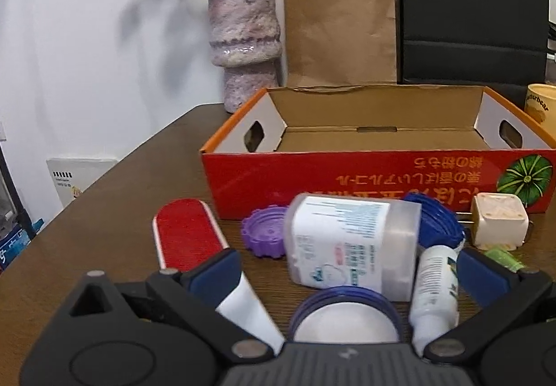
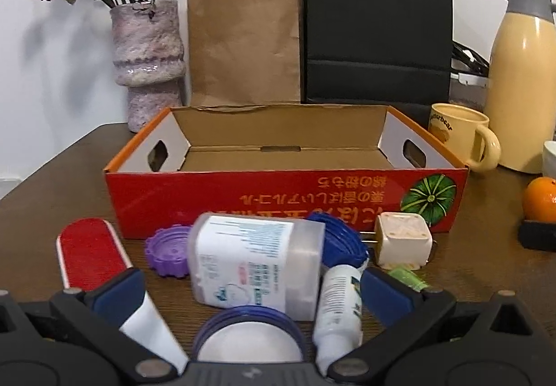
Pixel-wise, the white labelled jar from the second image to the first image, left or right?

Right

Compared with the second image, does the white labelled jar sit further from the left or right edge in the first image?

Left

